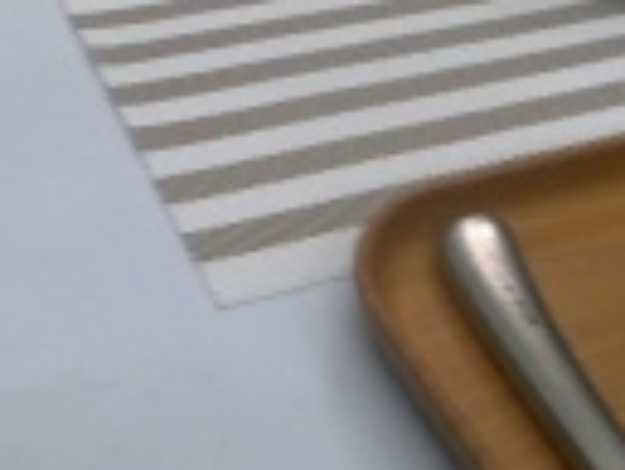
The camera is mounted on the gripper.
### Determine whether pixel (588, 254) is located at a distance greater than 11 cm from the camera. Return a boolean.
true

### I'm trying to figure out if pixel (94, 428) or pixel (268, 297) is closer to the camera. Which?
It's pixel (94, 428).

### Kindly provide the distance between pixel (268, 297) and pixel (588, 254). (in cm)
My estimate is 7.2 cm.

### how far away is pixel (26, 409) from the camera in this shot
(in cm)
Pixel (26, 409) sits about 19.7 cm away.

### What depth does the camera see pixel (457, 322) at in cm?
21.8 cm or so.

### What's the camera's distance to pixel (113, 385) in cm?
Estimated at 20.3 cm.

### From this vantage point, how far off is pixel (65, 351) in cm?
The depth is 20.9 cm.

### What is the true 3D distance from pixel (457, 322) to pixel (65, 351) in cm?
Close to 8.0 cm.

